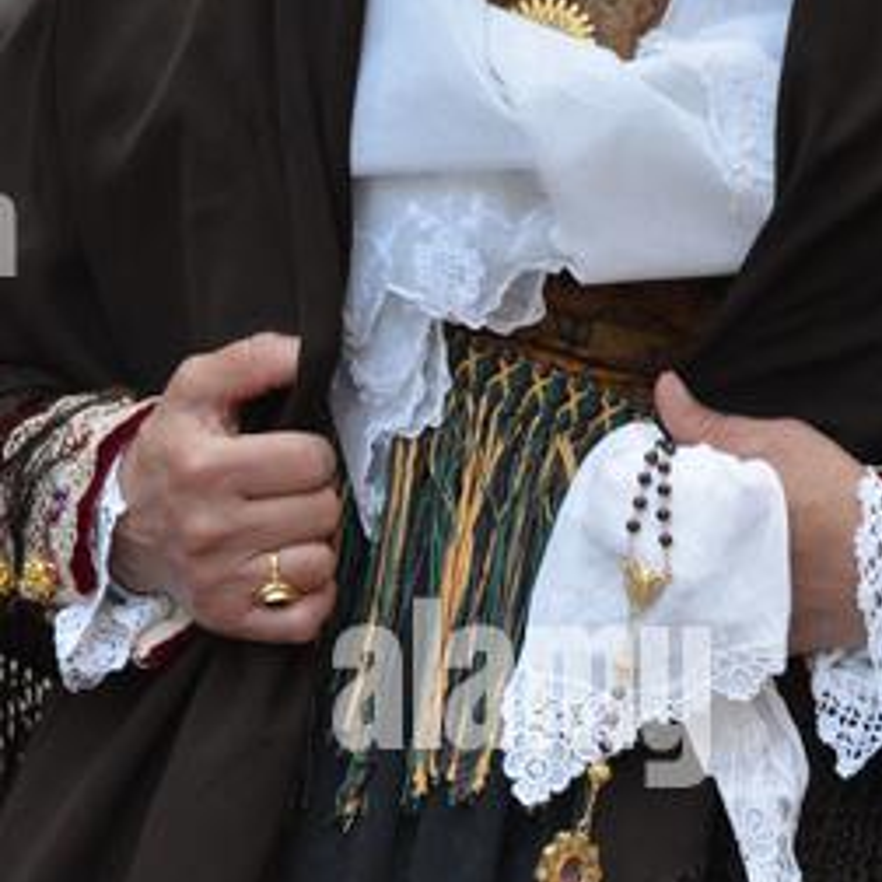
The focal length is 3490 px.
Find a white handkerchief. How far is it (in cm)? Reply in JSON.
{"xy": [670, 645], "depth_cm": 116.8}
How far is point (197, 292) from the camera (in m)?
1.244
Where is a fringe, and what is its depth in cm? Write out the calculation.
Pixel: (467, 547)
Edges: (348, 824), (533, 358)
Apparent size = √((533 − 348)² + (824 − 358)²) = 501 px
Actual size ≈ 17.5 cm
Depth = focal length × actual size / apparent size = 3490 × 17.5 / 501 = 121.9 cm
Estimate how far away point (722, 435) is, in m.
1.194
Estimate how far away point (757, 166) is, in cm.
118.8
